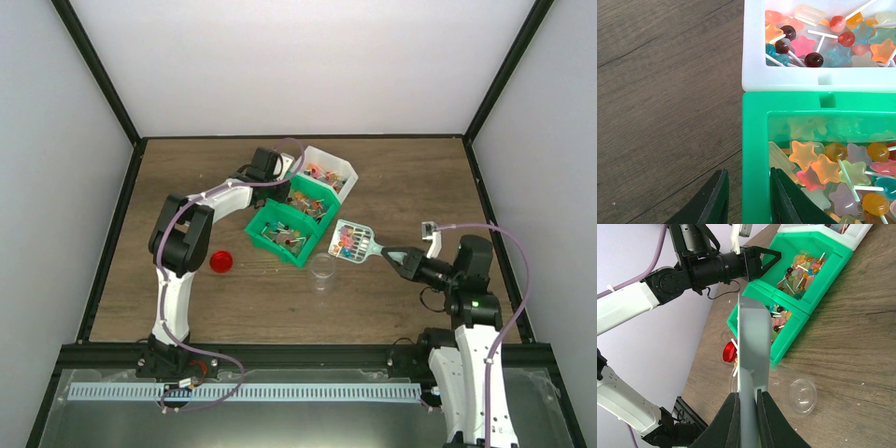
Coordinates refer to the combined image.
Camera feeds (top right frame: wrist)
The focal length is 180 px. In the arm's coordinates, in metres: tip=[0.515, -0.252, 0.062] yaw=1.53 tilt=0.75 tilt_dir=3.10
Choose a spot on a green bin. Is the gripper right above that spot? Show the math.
Green bin: pixel (755, 140)
Going straight down, the gripper lands at: (749, 180)
Offset right in the image ≈ 0.002 m
Offset up in the image ≈ 0.016 m
Image right, in the arm's axes = (cos(yaw), sin(yaw)) = (cos(1.53), sin(1.53)) = (0.041, 0.999)
Image up, in the arm's axes = (-sin(yaw), cos(yaw)) = (-0.999, 0.041)
Move = offset right × image right + offset up × image up = 0.002 × (0.041, 0.999) + 0.016 × (-0.999, 0.041) = (-0.016, 0.003) m
Goal = tip + move = (0.515, -0.252) + (-0.016, 0.003) = (0.499, -0.249) m
Distance to move = √((-0.016)² + 0.003²) = 0.016 m
Lined up (within 0.02 m)? 0.016 < 0.02, so yes
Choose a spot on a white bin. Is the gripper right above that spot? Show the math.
White bin: pixel (753, 46)
Going straight down, the gripper lands at: (749, 180)
Offset right in the image ≈ 0.003 m
Offset up in the image ≈ 0.061 m
Image right, in the arm's axes = (cos(yaw), sin(yaw)) = (cos(1.53), sin(1.53)) = (0.041, 0.999)
Image up, in the arm's axes = (-sin(yaw), cos(yaw)) = (-0.999, 0.041)
Move = offset right × image right + offset up × image up = 0.003 × (0.041, 0.999) + 0.061 × (-0.999, 0.041) = (-0.061, 0.005) m
Goal = tip + move = (0.515, -0.252) + (-0.061, 0.005) = (0.454, -0.247) m
Distance to move = √((-0.061)² + 0.005²) = 0.061 m
Lined up (within 0.02 m)? 0.061 ≥ 0.02, so no
